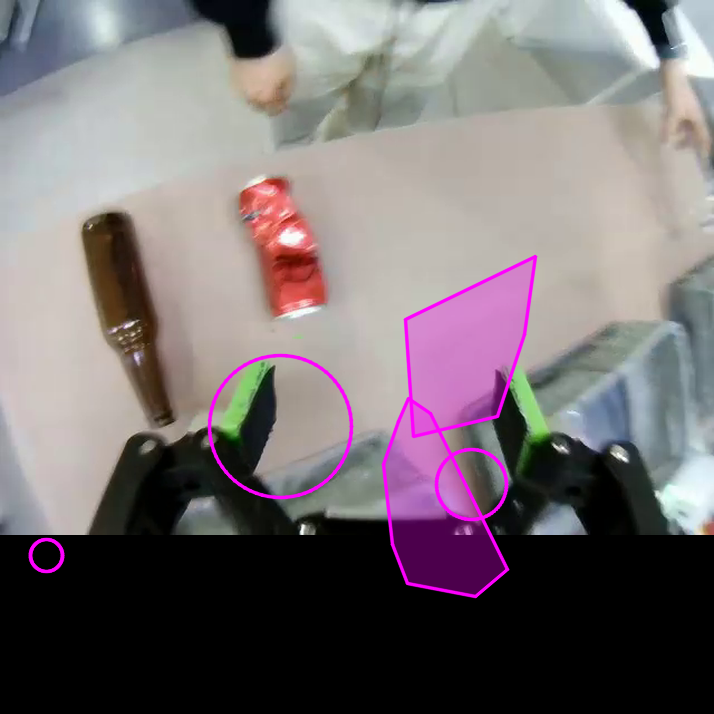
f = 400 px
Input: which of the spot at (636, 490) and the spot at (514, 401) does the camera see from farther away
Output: The spot at (514, 401)
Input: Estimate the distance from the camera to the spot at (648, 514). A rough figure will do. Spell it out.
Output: Sixty millimetres
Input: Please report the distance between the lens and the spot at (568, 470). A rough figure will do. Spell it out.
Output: Eighty-two millimetres
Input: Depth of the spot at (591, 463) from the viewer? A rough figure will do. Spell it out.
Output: Eighty-three millimetres
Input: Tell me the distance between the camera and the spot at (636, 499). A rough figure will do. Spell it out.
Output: Sixty-five millimetres
